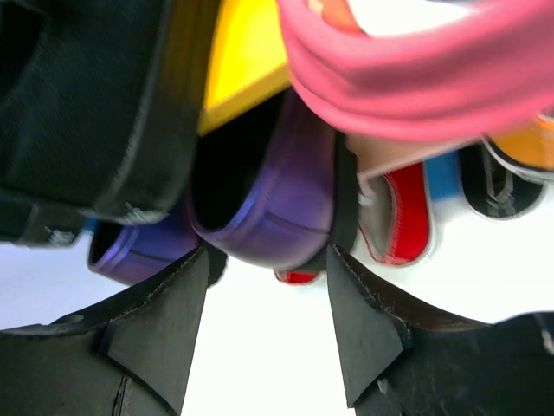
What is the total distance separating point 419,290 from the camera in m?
0.340

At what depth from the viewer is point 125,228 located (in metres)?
0.242

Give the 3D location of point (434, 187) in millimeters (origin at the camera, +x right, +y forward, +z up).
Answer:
(149, 327, 22)

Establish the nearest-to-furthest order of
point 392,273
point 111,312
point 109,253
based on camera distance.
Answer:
point 111,312 → point 109,253 → point 392,273

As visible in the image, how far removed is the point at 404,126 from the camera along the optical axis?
0.233 feet

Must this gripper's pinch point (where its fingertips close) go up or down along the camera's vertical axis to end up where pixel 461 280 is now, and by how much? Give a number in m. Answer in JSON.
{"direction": "down", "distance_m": 0.046}

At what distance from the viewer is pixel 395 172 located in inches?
11.84

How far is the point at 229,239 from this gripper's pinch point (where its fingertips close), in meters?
0.034

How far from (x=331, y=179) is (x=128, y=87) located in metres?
0.129

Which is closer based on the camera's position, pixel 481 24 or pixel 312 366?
pixel 481 24

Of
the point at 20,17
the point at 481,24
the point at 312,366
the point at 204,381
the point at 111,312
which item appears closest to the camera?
the point at 481,24

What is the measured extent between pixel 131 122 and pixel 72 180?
0.093 feet

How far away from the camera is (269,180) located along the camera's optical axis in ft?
0.573

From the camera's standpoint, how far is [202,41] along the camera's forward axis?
139 mm

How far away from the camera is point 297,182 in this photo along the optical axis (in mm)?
187

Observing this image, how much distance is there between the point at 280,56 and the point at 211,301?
0.448m

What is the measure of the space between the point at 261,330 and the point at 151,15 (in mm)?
400

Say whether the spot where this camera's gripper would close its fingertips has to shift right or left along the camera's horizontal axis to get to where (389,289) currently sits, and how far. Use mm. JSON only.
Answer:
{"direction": "right", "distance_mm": 35}

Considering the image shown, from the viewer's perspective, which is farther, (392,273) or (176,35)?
(392,273)

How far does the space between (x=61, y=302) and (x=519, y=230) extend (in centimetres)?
54.7

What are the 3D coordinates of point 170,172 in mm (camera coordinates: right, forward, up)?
(-43, 135, 15)

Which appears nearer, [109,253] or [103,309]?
[103,309]

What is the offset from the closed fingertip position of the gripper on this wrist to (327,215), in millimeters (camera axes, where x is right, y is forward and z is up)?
(34, 56, 16)

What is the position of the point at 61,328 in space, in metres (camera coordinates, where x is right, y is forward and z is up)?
(-0.041, 0.063, -0.022)

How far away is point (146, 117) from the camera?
121mm

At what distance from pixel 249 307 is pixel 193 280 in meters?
0.362

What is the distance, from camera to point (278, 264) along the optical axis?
0.667 feet
